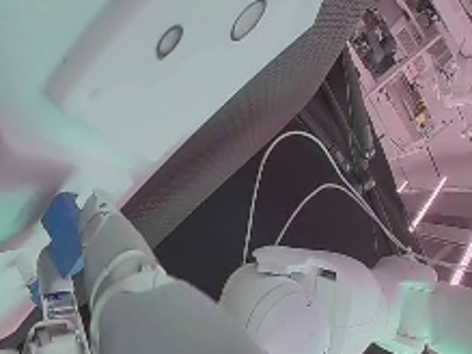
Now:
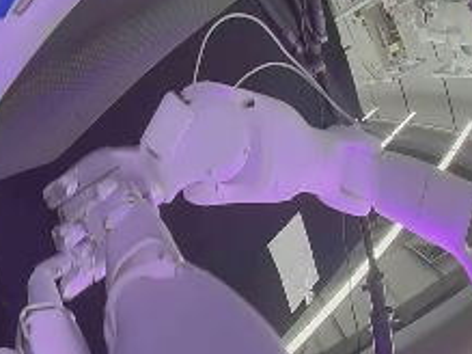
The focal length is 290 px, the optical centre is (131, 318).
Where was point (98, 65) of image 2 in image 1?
[154, 221]
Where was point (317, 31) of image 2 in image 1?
[365, 146]
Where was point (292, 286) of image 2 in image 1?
out of view
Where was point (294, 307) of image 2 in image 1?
out of view
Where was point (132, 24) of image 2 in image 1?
[191, 181]
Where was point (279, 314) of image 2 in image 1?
out of view
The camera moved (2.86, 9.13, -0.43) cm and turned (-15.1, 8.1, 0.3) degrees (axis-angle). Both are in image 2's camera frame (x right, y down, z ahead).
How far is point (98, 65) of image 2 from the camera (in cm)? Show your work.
Same point in image 1: (154, 221)
Lens distortion: too large to triangulate
Estimated depth ≈ 38.5 cm
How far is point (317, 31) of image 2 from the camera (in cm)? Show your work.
Same point in image 1: (365, 146)
Lens distortion: too large to triangulate
Estimated depth ≈ 44.3 cm
